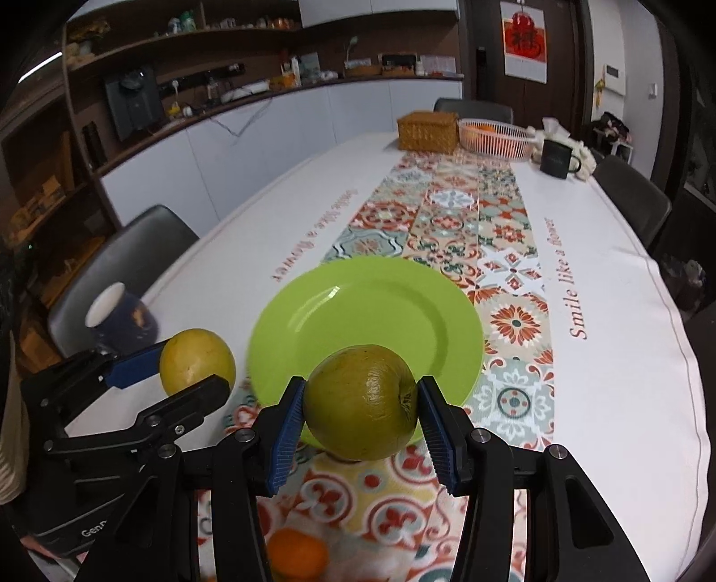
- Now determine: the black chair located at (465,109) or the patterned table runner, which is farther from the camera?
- The black chair.
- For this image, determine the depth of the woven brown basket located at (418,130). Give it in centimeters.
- Around 62.8 cm.
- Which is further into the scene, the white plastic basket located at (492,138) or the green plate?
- The white plastic basket.
